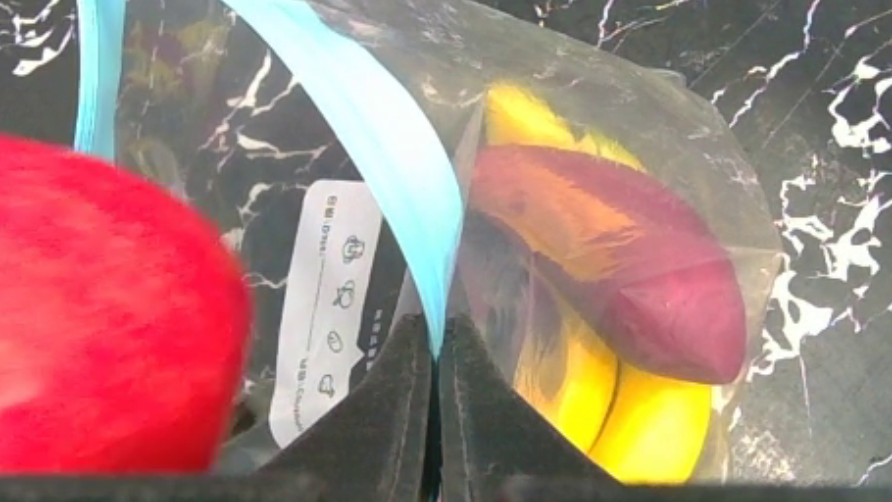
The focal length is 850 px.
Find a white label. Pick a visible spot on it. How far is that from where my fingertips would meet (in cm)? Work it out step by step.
Where the fingertips would meet: at (435, 331), depth ≈ 14.9 cm
White label: at (338, 232), depth ≈ 37.3 cm
Forward = object depth - fingertip depth = 37.3 - 14.9 = 22.4 cm
Right of the fingertips ≈ -4.5 cm
Down from the fingertips ≈ -1.5 cm
Straight-line distance = sqrt(forward^2 + right^2 + down^2) = sqrt(22.4^2 + (-4.5)^2 + (-1.5)^2) = 22.9 cm
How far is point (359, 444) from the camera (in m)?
0.089
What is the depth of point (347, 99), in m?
0.126
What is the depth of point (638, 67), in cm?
37.6
